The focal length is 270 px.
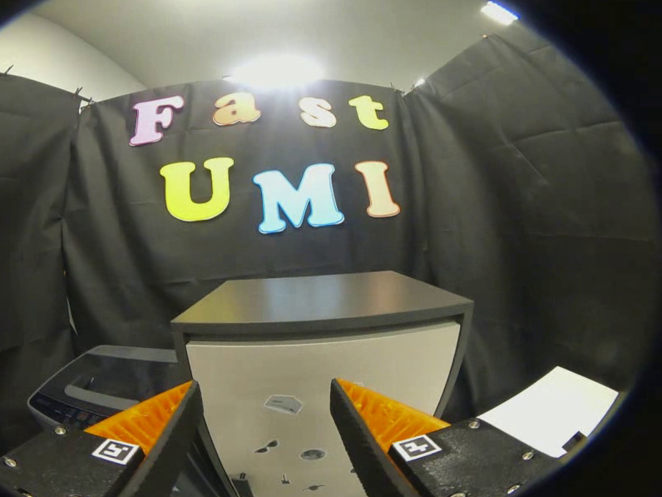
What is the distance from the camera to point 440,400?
0.32 m

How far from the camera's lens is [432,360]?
31.6 cm

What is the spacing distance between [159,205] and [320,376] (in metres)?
1.05

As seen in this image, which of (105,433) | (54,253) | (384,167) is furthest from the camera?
(384,167)

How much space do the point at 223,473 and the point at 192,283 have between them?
34.19 inches

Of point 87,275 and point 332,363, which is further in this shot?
point 87,275

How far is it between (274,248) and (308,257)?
5.63 inches

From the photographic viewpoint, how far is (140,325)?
33.75 inches

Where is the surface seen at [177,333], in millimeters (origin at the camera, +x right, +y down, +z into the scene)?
(-173, 112, 262)

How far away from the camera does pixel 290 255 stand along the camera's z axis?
43.42 inches

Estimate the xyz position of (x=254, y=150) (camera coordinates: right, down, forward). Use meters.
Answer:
(-0.321, -0.515, 1.122)

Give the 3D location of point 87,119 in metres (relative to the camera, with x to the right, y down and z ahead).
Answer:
(-1.157, -0.829, 0.812)

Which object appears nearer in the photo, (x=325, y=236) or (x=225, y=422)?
(x=225, y=422)

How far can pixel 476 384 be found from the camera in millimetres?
888

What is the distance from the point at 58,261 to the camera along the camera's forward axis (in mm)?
668

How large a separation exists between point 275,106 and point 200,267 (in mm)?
949

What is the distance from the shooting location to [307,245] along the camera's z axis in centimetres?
112.0

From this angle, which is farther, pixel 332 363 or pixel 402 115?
pixel 402 115

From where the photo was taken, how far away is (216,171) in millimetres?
1070

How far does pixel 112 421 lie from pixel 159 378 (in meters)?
0.57

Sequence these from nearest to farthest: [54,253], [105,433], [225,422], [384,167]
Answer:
[105,433]
[225,422]
[54,253]
[384,167]

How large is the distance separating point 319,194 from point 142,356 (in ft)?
3.12

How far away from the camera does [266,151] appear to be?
112.7cm
